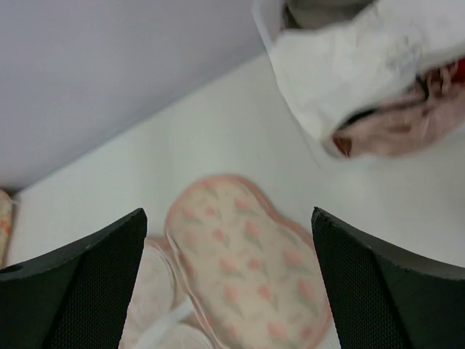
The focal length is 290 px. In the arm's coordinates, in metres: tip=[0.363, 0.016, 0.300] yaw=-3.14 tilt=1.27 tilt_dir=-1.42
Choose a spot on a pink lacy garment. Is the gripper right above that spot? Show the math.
Pink lacy garment: pixel (407, 127)
Where the gripper would land: (318, 257)
Gap right in the picture ~ 0.119 m
Gap up in the picture ~ 0.111 m
Picture right, in the arm's axes = (cos(yaw), sin(yaw)) = (cos(-3.14), sin(-3.14)) = (-1.000, -0.002)
Picture up, in the arm's axes = (-sin(yaw), cos(yaw)) = (0.002, -1.000)
Move = gap right * picture right + gap up * picture up = 0.119 * (-1.000, -0.002) + 0.111 * (0.002, -1.000) = (-0.119, -0.111) m
Target = tip + move = (0.363, 0.016) + (-0.119, -0.111) = (0.244, -0.095) m
Distance to move = sqrt((-0.119)**2 + (-0.111)**2) = 0.163 m
Lined up (within 0.02 m)? 0.163 >= 0.02, so no
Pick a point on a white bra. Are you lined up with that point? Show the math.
White bra: pixel (349, 65)
Where the gripper would land: (318, 257)
Gap right in the picture ~ 0.078 m
Gap up in the picture ~ 0.204 m
Picture right, in the arm's axes = (cos(yaw), sin(yaw)) = (cos(-3.14), sin(-3.14)) = (-1.000, -0.002)
Picture up, in the arm's axes = (-sin(yaw), cos(yaw)) = (0.002, -1.000)
Move = gap right * picture right + gap up * picture up = 0.078 * (-1.000, -0.002) + 0.204 * (0.002, -1.000) = (-0.078, -0.204) m
Target = tip + move = (0.363, 0.016) + (-0.078, -0.204) = (0.285, -0.188) m
Distance to move = sqrt((-0.078)**2 + (-0.204)**2) = 0.218 m
Lined up (within 0.02 m)? 0.218 >= 0.02, so no
